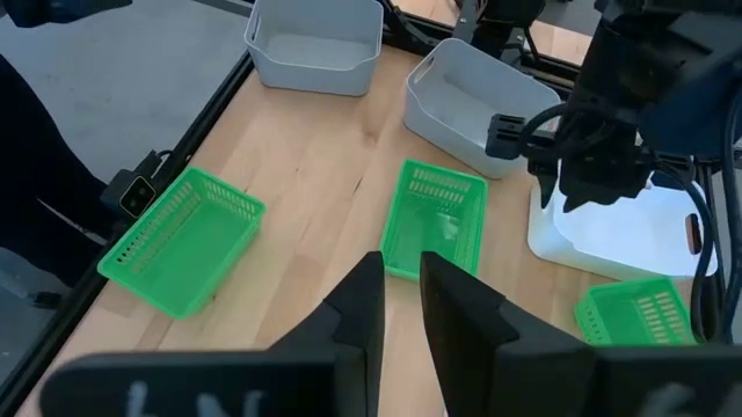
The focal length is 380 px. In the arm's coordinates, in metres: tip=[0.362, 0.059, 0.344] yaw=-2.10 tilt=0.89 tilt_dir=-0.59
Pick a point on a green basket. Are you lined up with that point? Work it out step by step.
Green basket: at (174, 255)
Where the gripper would land if it went straight down: (353, 385)
Error right in the picture ≈ -0.227 m
Error up in the picture ≈ 0.143 m
Picture right, in the arm's axes = (cos(yaw), sin(yaw)) = (cos(-2.10), sin(-2.10)) = (-0.505, -0.863)
Picture up, in the arm's axes = (-sin(yaw), cos(yaw)) = (0.863, -0.505)
Move = error right * picture right + error up * picture up = -0.227 * (-0.505, -0.863) + 0.143 * (0.863, -0.505) = (0.238, 0.124) m
Target = tip + move = (0.362, 0.059) + (0.238, 0.124) = (0.600, 0.183) m
Distance to move = sqrt(0.238^2 + 0.124^2) = 0.268 m
Lined up (within 0.02 m)? 0.268 >= 0.02, so no
